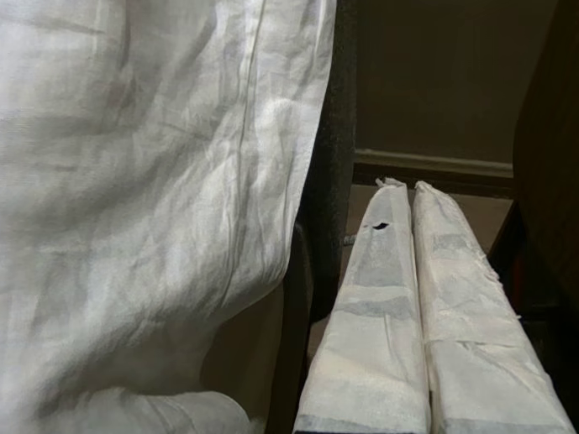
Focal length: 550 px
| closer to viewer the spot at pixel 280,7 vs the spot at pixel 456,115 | The spot at pixel 280,7. |
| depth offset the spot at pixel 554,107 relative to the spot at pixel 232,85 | 5.6 centimeters. |
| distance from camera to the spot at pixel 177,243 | 21.1 centimeters. |
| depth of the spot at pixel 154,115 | 21.8 centimeters. |
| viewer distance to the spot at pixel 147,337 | 19.3 centimeters. |
